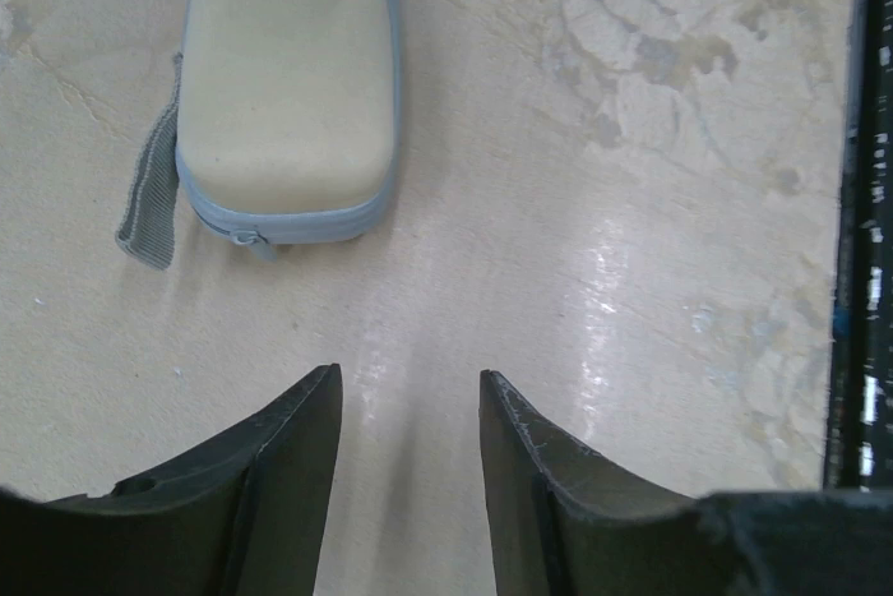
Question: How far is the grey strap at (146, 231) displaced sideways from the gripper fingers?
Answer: 8.4 cm left, roughly.

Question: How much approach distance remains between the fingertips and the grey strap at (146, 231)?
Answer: Looks like 4.7 cm.

